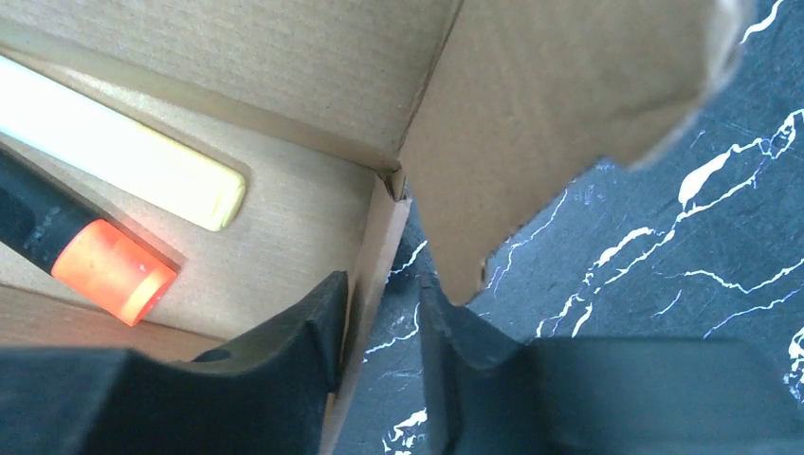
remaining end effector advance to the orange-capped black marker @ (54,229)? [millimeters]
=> Roughly 9 millimeters.
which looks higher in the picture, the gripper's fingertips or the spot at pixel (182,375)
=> The gripper's fingertips are higher in the picture.
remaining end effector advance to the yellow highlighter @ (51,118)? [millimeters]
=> Roughly 38 millimeters.
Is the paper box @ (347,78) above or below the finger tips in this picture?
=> The paper box @ (347,78) appears above the finger tips in the picture.
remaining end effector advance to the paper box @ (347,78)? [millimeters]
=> Roughly 51 millimeters.
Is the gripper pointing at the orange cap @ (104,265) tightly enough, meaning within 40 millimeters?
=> no
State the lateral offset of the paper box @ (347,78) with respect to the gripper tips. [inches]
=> Approximately 0.4 inches left.
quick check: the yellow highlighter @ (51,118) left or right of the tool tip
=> Left!
